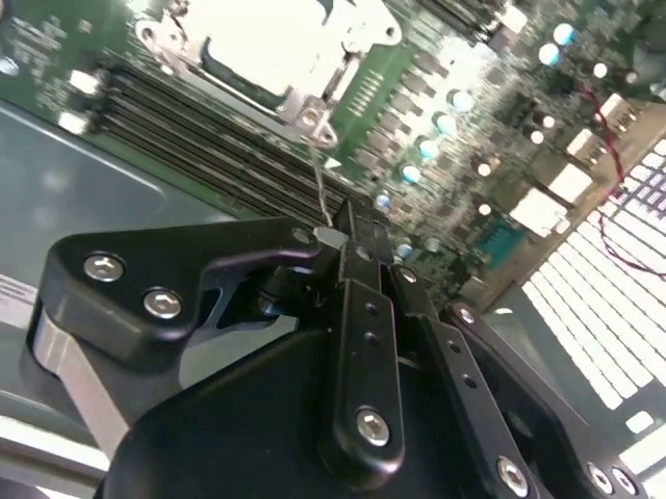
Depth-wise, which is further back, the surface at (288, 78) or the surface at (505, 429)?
the surface at (288, 78)

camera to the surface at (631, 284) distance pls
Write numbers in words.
six inches

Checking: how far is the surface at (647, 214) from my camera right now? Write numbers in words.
six inches

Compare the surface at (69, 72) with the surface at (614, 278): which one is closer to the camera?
the surface at (614, 278)

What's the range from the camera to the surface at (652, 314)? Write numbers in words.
six inches

